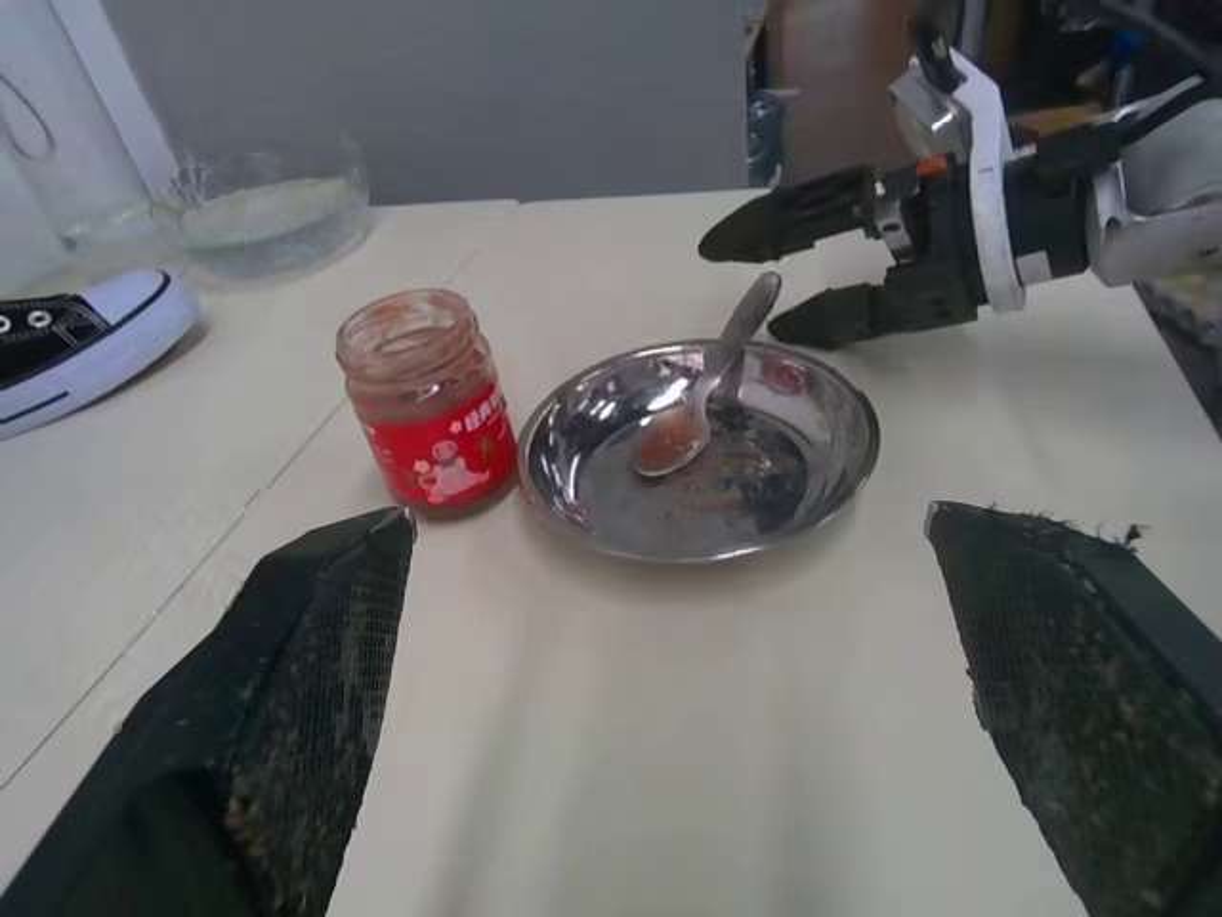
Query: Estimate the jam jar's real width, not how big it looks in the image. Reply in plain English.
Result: Approximately 5.3 centimeters.
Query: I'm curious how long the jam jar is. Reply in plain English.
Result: Around 8.9 centimeters, longest side.
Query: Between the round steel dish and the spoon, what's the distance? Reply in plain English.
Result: About 6.5 centimeters.
